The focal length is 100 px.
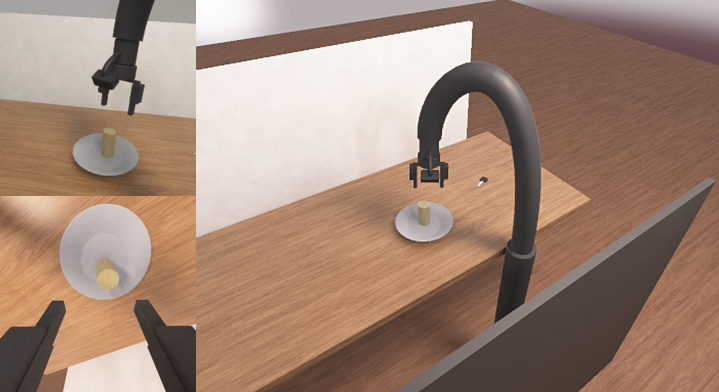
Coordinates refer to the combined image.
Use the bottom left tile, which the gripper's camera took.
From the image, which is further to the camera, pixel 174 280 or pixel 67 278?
pixel 174 280

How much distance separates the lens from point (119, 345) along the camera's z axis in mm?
393

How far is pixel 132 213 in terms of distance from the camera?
0.525 feet

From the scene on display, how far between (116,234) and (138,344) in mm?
560

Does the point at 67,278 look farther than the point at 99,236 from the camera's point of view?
Yes

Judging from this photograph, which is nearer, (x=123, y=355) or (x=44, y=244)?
(x=44, y=244)

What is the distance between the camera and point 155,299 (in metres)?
0.279

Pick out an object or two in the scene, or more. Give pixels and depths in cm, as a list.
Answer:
- cylinder (106,274): 15.3 cm
- plate (106,241): 19.7 cm

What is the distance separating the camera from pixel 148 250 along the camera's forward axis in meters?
0.190

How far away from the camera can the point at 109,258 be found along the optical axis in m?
0.214

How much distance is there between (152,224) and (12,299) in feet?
1.238

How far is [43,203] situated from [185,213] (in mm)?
254

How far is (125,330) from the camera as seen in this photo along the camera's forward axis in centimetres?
34.6

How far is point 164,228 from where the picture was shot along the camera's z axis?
0.191m

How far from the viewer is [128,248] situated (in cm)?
20.4

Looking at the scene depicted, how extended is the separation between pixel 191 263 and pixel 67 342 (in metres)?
0.445

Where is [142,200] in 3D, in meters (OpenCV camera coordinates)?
(0.076, -0.160, 0.170)

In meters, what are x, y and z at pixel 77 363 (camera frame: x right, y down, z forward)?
(-0.098, 0.327, 0.464)
